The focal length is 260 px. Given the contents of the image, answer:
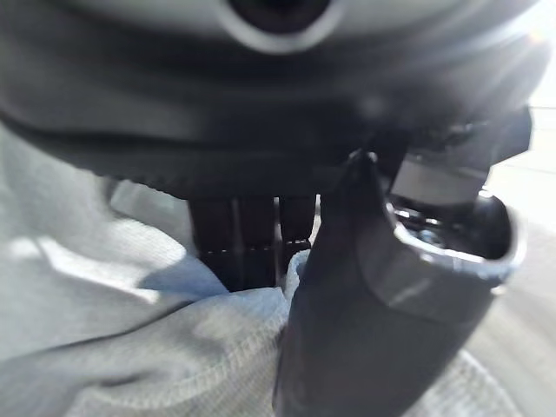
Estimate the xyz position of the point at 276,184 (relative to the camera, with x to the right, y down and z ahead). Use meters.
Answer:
(-0.004, -0.011, 0.083)

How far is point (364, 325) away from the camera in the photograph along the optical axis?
6.7 cm

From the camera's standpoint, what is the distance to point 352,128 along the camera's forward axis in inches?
2.41

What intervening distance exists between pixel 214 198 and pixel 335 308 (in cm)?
5.5

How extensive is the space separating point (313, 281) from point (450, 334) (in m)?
0.04

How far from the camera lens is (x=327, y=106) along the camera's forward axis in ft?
0.18

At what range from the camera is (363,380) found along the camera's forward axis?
76 millimetres

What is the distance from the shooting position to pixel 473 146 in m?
0.06

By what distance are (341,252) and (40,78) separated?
0.07m

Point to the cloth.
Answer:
(130, 348)

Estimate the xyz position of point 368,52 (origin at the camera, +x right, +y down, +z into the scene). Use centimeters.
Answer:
(1.4, -3.1, 4.9)

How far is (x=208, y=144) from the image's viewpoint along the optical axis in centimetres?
6.4

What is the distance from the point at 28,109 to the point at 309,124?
0.193 ft

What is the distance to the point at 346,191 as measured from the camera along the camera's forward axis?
7.5cm

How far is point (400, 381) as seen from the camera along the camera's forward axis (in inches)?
2.91
